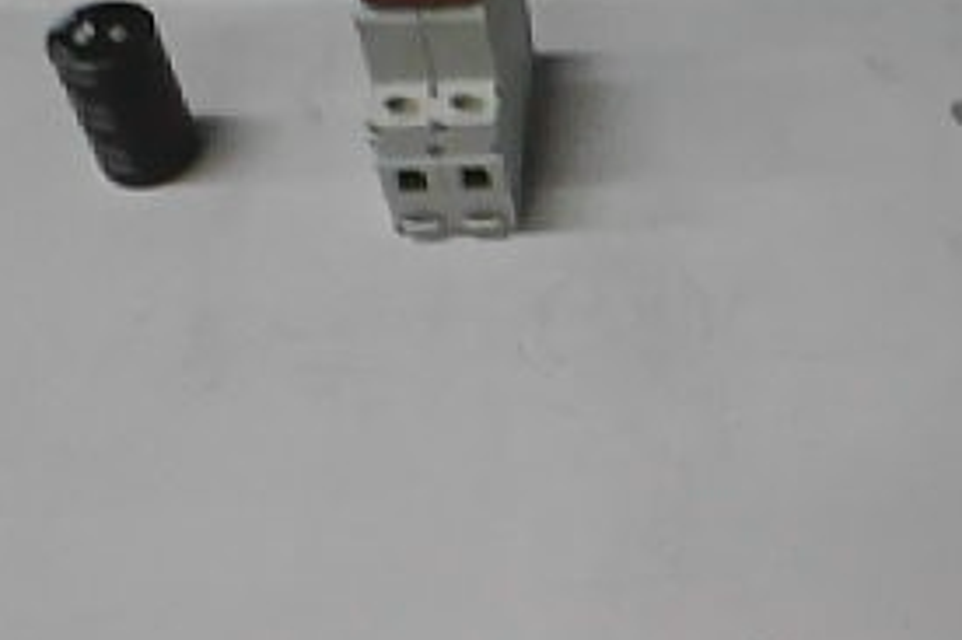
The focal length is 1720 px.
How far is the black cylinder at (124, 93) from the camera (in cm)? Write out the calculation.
True size ≈ 5.3 cm
Opposite edges: (88, 4), (160, 182)
Apparent size = √((160 − 88)² + (182 − 4)²) = 192 px
Depth = focal length × true size ÷ apparent size = 1720 × 5.3 ÷ 192 = 47.5 cm
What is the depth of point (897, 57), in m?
0.53
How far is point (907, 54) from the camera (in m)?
0.53
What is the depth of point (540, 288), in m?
0.47
